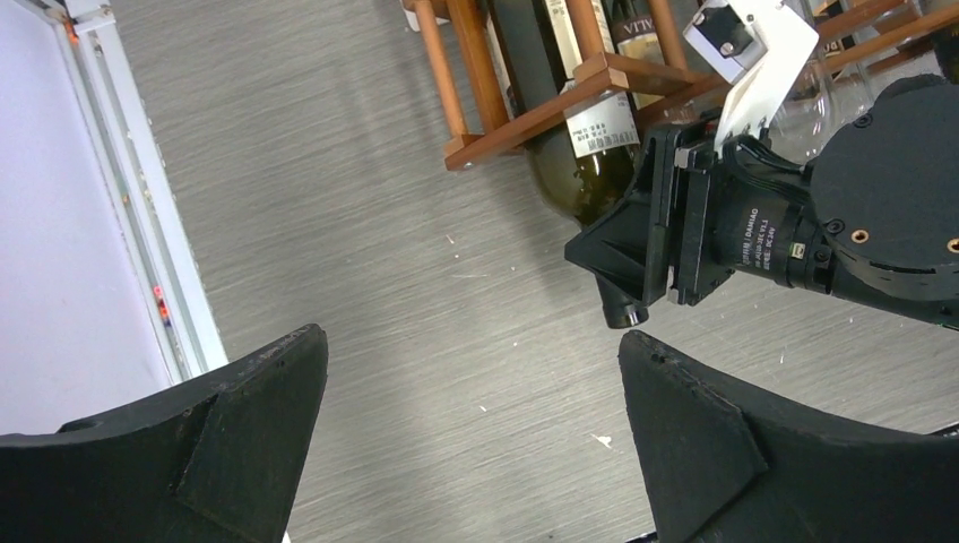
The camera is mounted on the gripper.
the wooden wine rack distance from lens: 9.7 inches
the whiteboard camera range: 16.7 inches
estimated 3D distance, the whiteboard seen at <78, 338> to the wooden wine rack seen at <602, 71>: 18.8 inches
